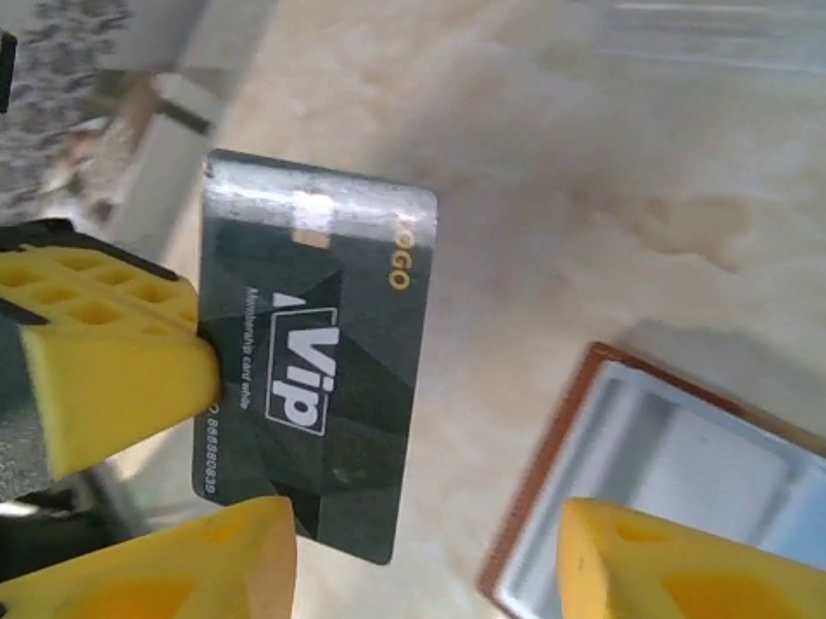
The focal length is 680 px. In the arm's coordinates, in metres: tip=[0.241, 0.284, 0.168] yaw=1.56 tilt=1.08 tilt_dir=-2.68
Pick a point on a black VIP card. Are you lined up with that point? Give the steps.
Black VIP card: at (313, 255)
Spot straight below the gripper: (764, 567)
Error right in the picture ~ -0.035 m
Error up in the picture ~ 0.057 m
Picture right, in the arm's axes = (cos(yaw), sin(yaw)) = (cos(1.56), sin(1.56)) = (0.011, 1.000)
Picture up, in the arm's axes = (-sin(yaw), cos(yaw)) = (-1.000, 0.011)
Move = error right * picture right + error up * picture up = -0.035 * (0.011, 1.000) + 0.057 * (-1.000, 0.011) = (-0.057, -0.034) m
Target = tip + move = (0.241, 0.284) + (-0.057, -0.034) = (0.184, 0.250) m
Distance to move = sqrt((-0.057)**2 + (-0.034)**2) = 0.066 m
Lined up (within 0.02 m)? 0.066 >= 0.02, so no
